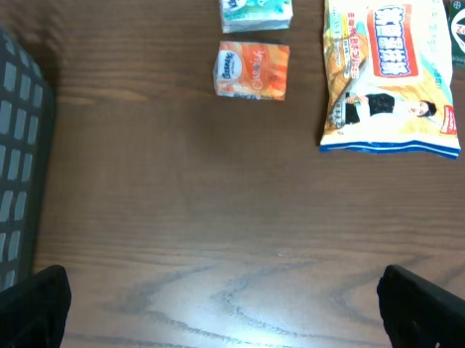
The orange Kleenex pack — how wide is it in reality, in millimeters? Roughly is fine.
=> 73
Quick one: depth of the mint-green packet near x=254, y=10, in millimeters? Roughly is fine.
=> 330
